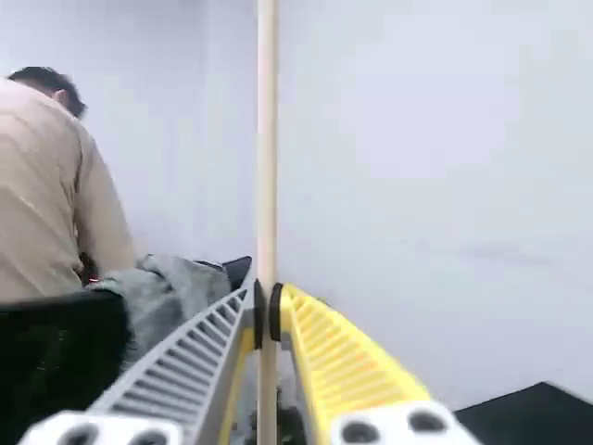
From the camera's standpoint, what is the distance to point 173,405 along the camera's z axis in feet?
0.26

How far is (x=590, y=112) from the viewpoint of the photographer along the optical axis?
588 millimetres

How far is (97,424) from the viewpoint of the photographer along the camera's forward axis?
0.07 metres

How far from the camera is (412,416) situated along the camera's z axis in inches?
2.91

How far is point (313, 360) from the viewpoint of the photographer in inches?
3.77

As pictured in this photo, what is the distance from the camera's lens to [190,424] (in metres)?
0.07
